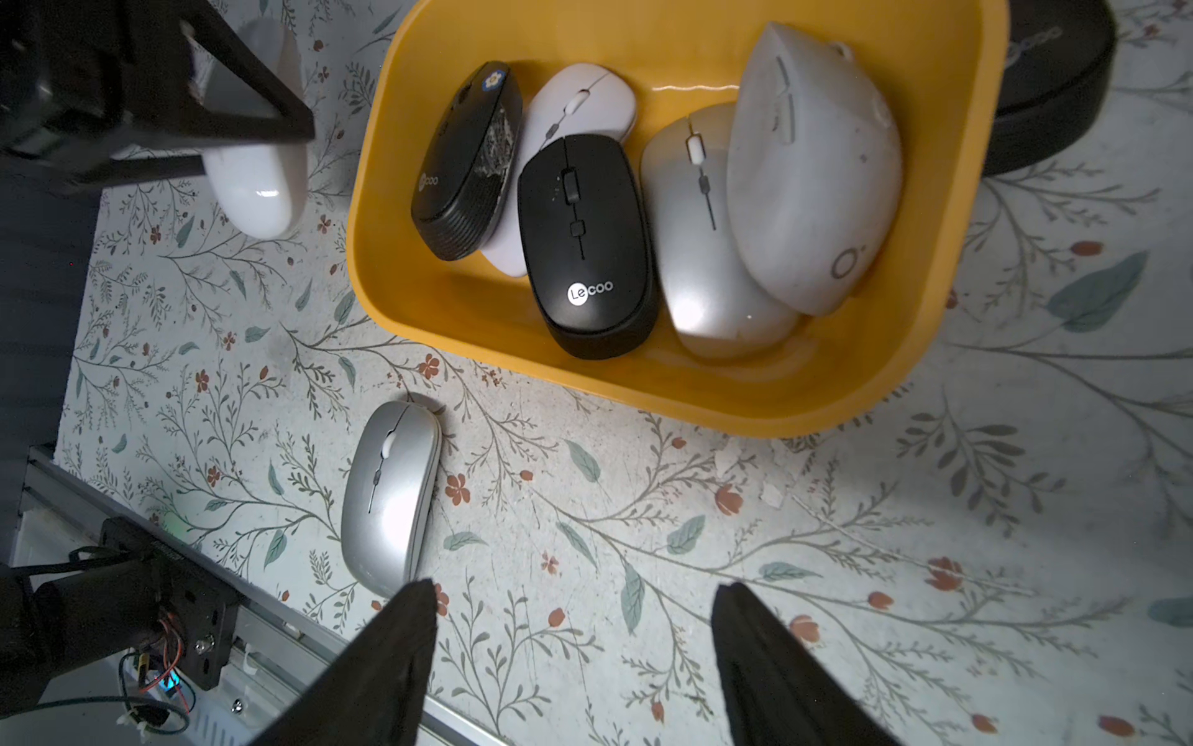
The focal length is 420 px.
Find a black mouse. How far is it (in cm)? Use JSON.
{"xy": [581, 219], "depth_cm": 19.0}
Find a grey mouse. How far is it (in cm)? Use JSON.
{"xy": [391, 477], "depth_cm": 24.8}
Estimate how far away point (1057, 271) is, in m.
0.16
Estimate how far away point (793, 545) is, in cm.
18.9
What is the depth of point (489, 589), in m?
0.24
